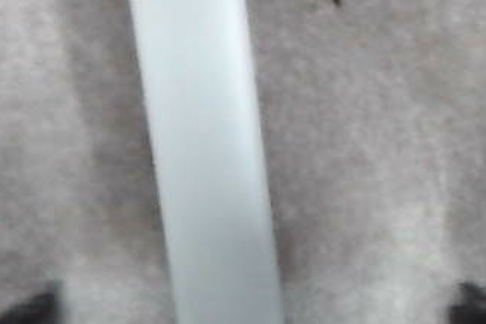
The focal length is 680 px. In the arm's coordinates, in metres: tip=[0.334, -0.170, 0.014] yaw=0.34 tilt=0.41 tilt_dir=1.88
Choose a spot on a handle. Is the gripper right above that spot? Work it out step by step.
Handle: pixel (212, 259)
Spot straight below the gripper: (257, 308)
Offset right in the picture ~ -0.008 m
Offset up in the picture ~ 0.011 m
Picture right, in the arm's axes = (cos(yaw), sin(yaw)) = (cos(0.34), sin(0.34)) = (0.943, 0.333)
Picture up, in the arm's axes = (-sin(yaw), cos(yaw)) = (-0.333, 0.943)
Move = offset right * picture right + offset up * picture up = -0.008 * (0.943, 0.333) + 0.011 * (-0.333, 0.943) = (-0.011, 0.008) m
New position = tip + move = (0.334, -0.170) + (-0.011, 0.008) = (0.323, -0.162) m
Length of the move = sqrt((-0.011)**2 + 0.008**2) = 0.014 m
Lined up (within 0.02 m)? 0.014 < 0.02, so yes
